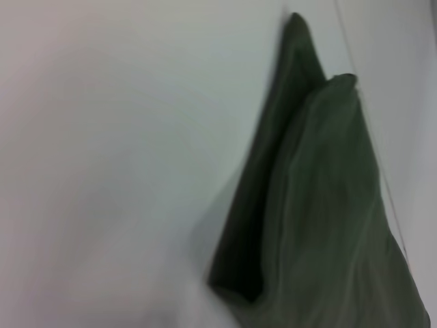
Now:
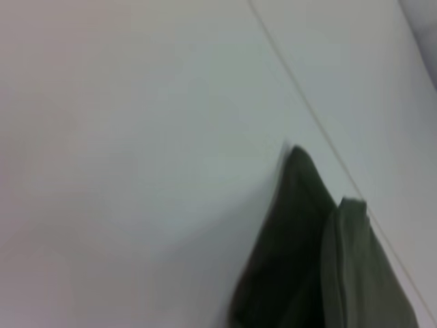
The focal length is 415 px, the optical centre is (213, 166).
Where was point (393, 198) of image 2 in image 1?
[363, 15]
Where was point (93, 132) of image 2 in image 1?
out of view
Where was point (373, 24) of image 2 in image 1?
out of view
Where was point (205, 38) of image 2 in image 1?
out of view
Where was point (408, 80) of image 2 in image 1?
out of view
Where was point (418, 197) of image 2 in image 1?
[383, 27]
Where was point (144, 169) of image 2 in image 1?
out of view
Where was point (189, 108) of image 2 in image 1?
out of view
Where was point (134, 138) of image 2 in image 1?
out of view
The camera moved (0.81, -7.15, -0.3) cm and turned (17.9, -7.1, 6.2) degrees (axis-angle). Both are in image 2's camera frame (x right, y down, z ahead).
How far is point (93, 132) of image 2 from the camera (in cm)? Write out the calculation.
Match in image 1: out of view, so can't triangulate
Depth by eye: about 18.1 cm
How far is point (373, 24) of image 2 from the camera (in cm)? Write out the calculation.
Match in image 1: out of view, so can't triangulate
Depth by eye: about 60.2 cm
